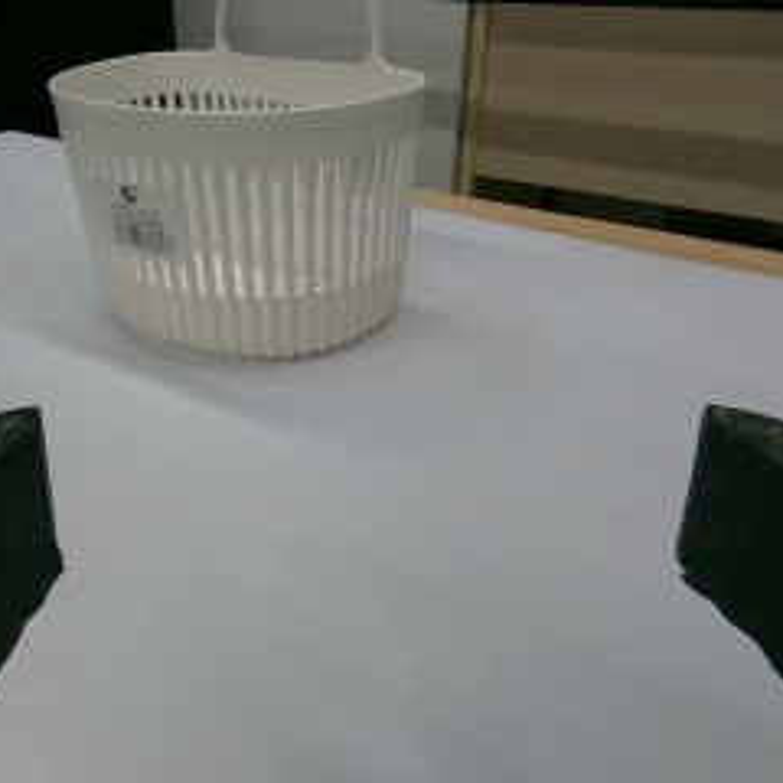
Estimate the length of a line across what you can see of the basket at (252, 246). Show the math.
Real size ≈ 13.9 cm
Edge pixels: (73, 179), (415, 179)
Apparent size = 415 - 73 = 342 px
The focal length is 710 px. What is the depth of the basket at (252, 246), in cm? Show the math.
Depth = focal length * real size / apparent size = 710 * 13.9 / 342 = 28.9 cm
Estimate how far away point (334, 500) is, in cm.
22.4
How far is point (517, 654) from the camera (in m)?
0.17
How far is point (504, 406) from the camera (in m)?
0.27
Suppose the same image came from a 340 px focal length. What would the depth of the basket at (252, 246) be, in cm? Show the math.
Depth = focal length * real size / apparent size = 340 * 13.9 / 342 = 13.8 cm
